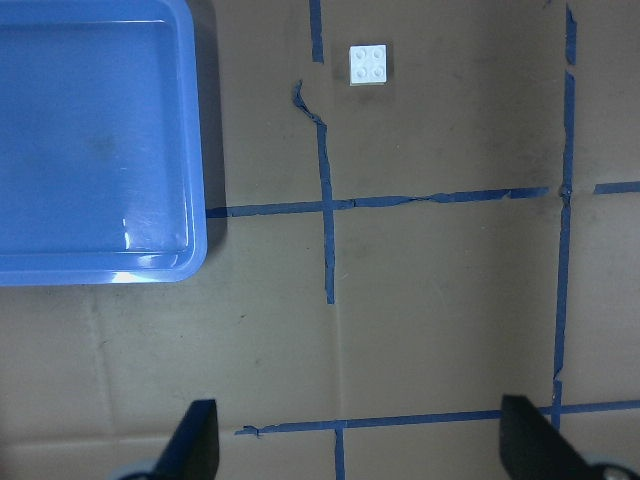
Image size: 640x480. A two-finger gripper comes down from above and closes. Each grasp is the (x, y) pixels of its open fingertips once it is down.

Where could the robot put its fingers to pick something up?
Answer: [[337, 67], [394, 66]]

